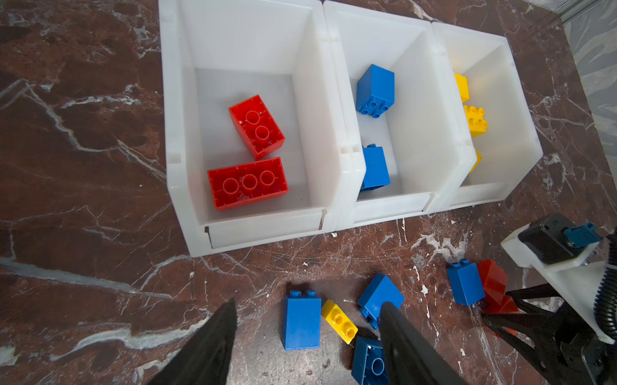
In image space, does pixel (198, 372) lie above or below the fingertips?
Pixel (198, 372) appears below the fingertips in the picture.
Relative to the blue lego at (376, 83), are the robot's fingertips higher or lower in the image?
In the image, the robot's fingertips appear lower than the blue lego at (376, 83).
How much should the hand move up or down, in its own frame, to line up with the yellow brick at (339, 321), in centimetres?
It's 9.7 centimetres down in the gripper's frame.
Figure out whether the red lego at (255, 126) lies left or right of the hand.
Easy: left.
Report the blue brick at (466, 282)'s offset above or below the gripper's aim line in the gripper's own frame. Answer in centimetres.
Move the gripper 11.5 centimetres down.
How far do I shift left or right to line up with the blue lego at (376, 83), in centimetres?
It's 7.8 centimetres to the right.
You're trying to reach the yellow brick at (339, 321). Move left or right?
Right.
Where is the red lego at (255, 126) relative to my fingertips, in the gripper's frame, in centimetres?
Move the gripper 4.8 centimetres to the left, 4.7 centimetres up and 14.6 centimetres forward.
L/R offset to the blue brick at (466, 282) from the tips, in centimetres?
Estimate: 18.6 centimetres to the right.
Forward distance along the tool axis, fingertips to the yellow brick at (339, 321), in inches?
The yellow brick at (339, 321) is 2.4 inches ahead.
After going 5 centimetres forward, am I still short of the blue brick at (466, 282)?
Yes
